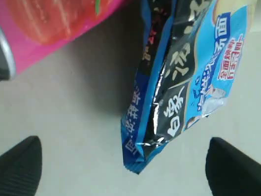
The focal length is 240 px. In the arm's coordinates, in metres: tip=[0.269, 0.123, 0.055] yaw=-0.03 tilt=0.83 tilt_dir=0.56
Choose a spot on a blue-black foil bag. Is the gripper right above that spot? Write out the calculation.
Blue-black foil bag: pixel (184, 78)
Going straight down, the gripper lands at: (62, 138)
Offset right in the picture ≈ 0.059 m
Offset up in the picture ≈ 0.042 m
Picture right, in the arm's axes = (cos(yaw), sin(yaw)) = (cos(-0.03), sin(-0.03)) = (1.000, -0.030)
Picture up, in the arm's axes = (-sin(yaw), cos(yaw)) = (0.030, 1.000)
Move = offset right · picture right + offset up · picture up = 0.059 · (1.000, -0.030) + 0.042 · (0.030, 1.000) = (0.060, 0.040) m
Goal = tip + move = (0.269, 0.123) + (0.060, 0.040) = (0.329, 0.163) m
Length of the move = √(0.060² + 0.040²) = 0.072 m
Lined up (within 0.02 m)? 0.072 ≥ 0.02, so no
